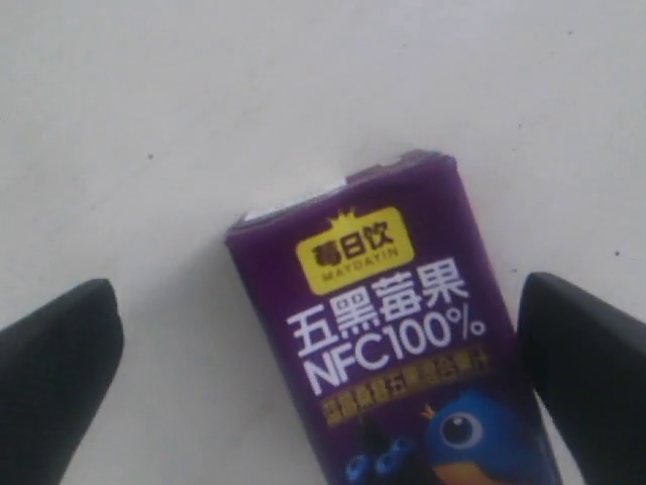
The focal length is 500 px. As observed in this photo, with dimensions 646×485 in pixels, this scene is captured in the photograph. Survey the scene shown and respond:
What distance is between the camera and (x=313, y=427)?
10.5 centimetres

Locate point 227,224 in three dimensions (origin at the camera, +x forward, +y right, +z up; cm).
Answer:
(12.9, -2.4, -0.1)

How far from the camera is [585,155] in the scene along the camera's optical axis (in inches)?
5.09

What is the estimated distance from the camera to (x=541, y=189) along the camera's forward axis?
0.427ft

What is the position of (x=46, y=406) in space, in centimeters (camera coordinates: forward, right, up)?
(8.9, -4.9, -3.3)

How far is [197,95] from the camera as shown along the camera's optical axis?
0.410ft

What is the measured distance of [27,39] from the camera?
0.123 metres

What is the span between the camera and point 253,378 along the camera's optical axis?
0.135m

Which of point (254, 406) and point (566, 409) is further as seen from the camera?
point (254, 406)

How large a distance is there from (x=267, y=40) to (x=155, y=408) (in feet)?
0.331

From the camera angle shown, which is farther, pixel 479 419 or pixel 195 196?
pixel 195 196

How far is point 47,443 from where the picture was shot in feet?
0.293

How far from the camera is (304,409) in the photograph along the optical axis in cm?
10.4

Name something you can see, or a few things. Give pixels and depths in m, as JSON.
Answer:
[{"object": "box", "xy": [389, 334], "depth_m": 0.102}]

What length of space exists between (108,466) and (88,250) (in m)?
0.060

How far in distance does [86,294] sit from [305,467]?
0.247 ft

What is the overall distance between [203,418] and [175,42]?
0.098m
